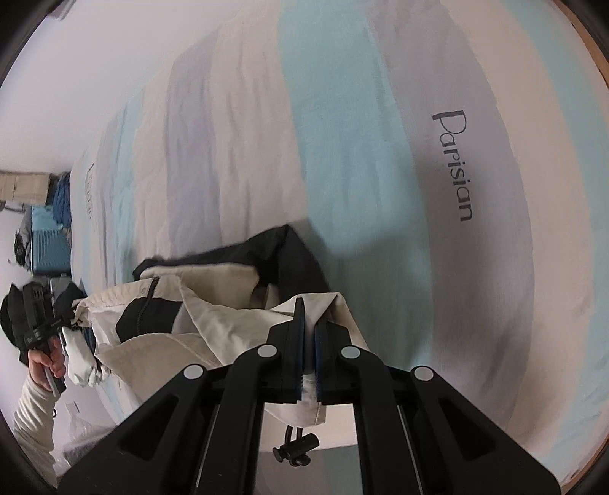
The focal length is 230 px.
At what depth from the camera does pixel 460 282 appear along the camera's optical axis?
0.21 m

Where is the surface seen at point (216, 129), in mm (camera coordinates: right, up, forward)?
(-155, 193, 333)

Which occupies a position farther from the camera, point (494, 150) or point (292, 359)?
point (494, 150)

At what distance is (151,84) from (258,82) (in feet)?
1.28

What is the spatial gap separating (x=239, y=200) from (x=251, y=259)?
0.314ft

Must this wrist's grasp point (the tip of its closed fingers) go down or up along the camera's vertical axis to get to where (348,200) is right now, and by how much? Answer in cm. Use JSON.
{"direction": "up", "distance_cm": 9.2}

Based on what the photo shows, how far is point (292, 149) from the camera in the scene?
0.30 meters

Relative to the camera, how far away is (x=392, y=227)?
248 mm

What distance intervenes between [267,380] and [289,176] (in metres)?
0.27

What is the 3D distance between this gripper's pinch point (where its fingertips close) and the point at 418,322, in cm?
15.9

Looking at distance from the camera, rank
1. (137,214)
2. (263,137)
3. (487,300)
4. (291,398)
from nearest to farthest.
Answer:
(291,398) → (487,300) → (263,137) → (137,214)

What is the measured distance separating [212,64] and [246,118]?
18.2 centimetres

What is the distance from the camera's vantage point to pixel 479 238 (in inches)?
8.20

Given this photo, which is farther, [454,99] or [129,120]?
[129,120]

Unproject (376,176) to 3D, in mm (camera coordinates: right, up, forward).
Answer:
(77, 84, 263)

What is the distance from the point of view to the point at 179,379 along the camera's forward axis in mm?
60

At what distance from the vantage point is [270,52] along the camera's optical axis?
0.29 meters

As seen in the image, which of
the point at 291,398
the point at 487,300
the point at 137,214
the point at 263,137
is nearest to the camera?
the point at 291,398

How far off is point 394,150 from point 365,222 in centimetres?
9.8

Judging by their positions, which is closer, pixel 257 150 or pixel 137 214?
pixel 257 150

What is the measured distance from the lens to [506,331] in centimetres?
18.8

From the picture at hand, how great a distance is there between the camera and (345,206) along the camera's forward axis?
0.893 ft

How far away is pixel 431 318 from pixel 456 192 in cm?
14.0

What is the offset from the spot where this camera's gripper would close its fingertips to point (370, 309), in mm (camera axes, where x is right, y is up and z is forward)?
(66, -32, 123)

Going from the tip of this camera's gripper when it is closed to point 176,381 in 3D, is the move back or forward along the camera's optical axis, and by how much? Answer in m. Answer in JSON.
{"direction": "back", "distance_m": 0.070}

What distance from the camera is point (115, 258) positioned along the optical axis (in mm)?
475

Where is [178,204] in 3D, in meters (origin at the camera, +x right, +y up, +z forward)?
(-0.227, 0.075, 0.360)
